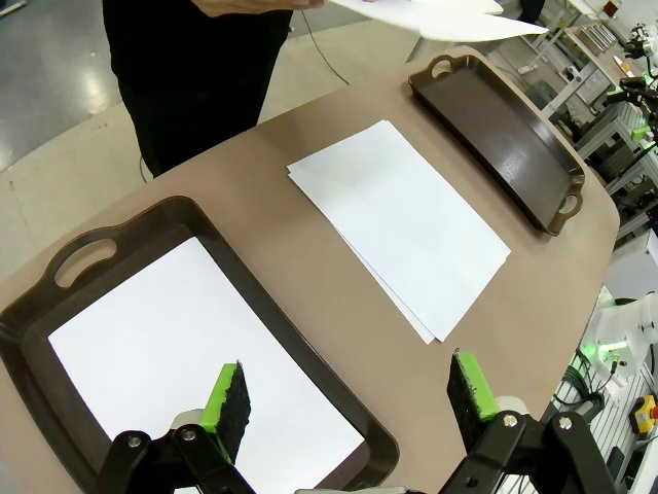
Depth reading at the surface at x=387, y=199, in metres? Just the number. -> 0.514
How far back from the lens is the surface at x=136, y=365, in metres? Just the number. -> 0.334
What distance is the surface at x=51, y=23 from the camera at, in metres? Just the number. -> 1.585
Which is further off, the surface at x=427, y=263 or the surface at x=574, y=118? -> surface at x=574, y=118
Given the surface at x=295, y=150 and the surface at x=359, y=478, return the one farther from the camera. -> surface at x=295, y=150
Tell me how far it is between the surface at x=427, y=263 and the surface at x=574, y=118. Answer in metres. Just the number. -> 2.910
